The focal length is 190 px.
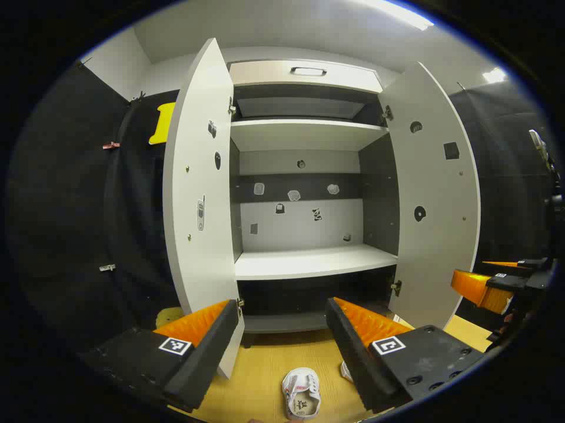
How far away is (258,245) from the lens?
2.419 ft

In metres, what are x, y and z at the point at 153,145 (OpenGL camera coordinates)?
(-0.679, 0.396, -0.766)

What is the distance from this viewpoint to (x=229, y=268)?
0.400 m

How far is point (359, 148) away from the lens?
70.4 cm

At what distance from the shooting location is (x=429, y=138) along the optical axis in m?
0.300

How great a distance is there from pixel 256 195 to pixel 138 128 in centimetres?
87.3

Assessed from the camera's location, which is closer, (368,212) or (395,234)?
(395,234)

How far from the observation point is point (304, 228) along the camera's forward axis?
2.449ft

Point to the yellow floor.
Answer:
(265,363)

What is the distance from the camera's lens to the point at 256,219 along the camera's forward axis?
739 millimetres

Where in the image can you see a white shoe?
(302, 392)

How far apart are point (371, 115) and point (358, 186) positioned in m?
0.347

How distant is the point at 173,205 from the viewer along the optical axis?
186mm

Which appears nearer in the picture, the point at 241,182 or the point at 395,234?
the point at 395,234

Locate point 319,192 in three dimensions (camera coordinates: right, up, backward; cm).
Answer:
(14.9, 8.8, -75.1)

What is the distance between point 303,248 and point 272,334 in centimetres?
41.0

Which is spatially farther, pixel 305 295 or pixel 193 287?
pixel 305 295

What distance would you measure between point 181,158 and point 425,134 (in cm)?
49.1

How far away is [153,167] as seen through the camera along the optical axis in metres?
0.765
